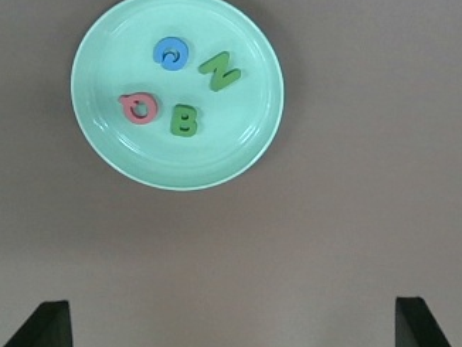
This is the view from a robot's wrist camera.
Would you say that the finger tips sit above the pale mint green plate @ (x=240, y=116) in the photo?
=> No.
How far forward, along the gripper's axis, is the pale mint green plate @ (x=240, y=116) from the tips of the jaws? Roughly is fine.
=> ~15 inches.
